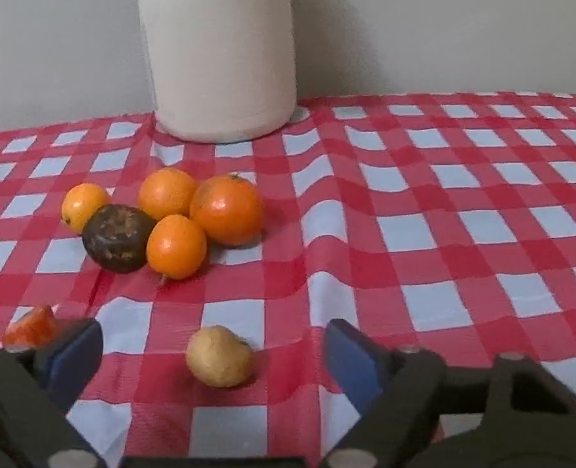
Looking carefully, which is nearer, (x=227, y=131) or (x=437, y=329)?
(x=437, y=329)

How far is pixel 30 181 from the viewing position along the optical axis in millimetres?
345

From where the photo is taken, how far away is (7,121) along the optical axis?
1.585ft

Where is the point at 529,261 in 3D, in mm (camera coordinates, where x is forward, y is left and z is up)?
(249, -141, -17)

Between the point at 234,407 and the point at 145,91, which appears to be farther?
the point at 145,91

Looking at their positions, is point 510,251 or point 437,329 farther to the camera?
point 510,251

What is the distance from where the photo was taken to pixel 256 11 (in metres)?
0.328

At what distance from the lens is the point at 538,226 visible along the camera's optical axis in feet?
0.901

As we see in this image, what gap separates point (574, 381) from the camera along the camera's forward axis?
0.180 m

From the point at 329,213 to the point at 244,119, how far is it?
0.139 m

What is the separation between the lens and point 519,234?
270 millimetres

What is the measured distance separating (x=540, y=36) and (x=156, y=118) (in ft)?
1.477

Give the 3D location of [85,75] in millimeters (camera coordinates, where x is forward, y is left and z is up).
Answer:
(466, 219, 176)

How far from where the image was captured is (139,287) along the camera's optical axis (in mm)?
237

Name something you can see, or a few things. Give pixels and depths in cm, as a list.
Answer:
- white jug (220,13): 31.9 cm
- small tan fruit (220,356): 17.8 cm
- checked counter (481,229): 27.5 cm

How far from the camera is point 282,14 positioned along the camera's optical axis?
1.138ft

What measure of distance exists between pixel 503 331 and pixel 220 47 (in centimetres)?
27.1

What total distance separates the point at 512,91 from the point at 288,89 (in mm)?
305
